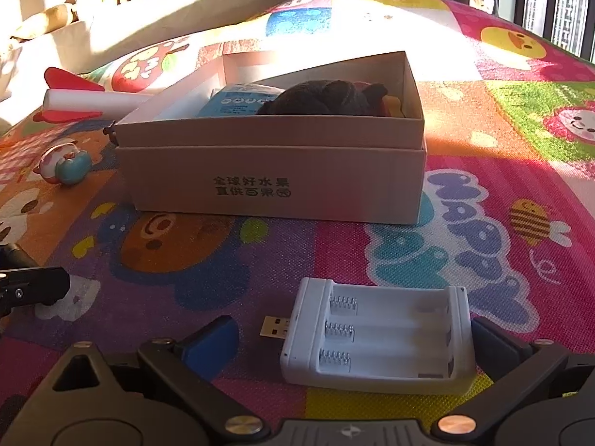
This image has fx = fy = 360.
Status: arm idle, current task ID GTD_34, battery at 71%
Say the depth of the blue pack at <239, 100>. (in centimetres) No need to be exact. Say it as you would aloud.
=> Twenty-seven centimetres.
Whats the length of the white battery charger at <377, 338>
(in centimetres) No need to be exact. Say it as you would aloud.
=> Seven centimetres.
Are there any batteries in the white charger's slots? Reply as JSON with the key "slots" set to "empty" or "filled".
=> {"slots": "empty"}
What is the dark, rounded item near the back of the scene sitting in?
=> The pinkish cardboard box
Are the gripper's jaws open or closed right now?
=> Open
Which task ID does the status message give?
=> GTD_34
